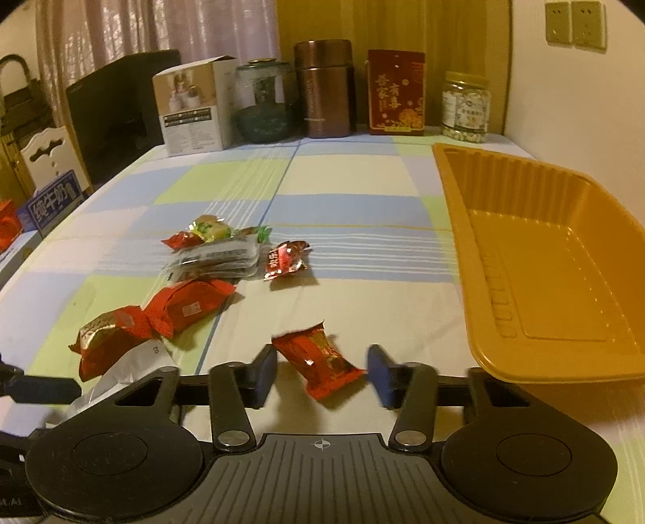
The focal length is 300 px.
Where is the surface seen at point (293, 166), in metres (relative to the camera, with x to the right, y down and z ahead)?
(-0.039, -0.165, 0.416)

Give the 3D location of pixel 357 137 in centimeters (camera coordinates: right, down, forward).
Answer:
(6.9, -26.1, 51.0)

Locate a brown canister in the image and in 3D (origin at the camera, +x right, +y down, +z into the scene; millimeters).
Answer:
(325, 89), at (8, -336, 458)

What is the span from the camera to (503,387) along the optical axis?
7.6cm

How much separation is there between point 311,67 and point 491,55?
1.297 feet

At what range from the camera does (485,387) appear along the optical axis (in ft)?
0.265

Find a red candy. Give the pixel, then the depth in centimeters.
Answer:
[319, 363], 15.2 centimeters

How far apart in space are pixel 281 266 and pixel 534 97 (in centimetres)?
58.9

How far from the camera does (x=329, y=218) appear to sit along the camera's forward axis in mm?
295

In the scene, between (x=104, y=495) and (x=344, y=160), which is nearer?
(x=104, y=495)

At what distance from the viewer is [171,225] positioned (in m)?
0.312

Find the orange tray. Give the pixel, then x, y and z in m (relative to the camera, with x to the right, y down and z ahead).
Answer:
(524,242), at (0.197, -0.036, 0.243)

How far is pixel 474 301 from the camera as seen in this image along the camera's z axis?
11.5 centimetres

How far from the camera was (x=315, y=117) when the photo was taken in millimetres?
496

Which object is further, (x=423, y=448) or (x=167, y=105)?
(x=167, y=105)

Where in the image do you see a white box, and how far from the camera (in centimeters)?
(194,109), 45.9 centimeters

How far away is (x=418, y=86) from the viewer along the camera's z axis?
441mm

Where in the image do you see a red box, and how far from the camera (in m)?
(397, 93), 0.454 m

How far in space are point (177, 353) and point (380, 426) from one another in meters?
0.135

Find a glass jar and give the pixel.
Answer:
(264, 105)

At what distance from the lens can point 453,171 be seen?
0.893 ft

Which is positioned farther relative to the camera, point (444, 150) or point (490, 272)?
point (444, 150)

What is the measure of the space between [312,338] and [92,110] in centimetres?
96.6
